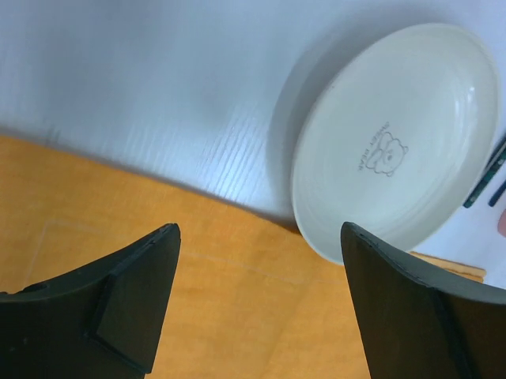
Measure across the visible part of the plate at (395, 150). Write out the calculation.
Real span: about 21.4 cm
Opposite edges: (303, 235), (487, 52)
Span in the image = sqrt((487 - 303)^2 + (235 - 52)^2) = 260 px
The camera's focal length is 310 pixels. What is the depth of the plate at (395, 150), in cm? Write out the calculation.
Depth = focal length * real span / span in the image = 310 * 21.4 / 260 = 25.5 cm
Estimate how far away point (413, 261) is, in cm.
9.5
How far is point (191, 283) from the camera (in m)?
0.246
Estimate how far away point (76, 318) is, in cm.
6.7
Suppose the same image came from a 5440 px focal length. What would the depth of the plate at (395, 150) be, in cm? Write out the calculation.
Depth = focal length * real span / span in the image = 5440 * 21.4 / 260 = 447.8 cm
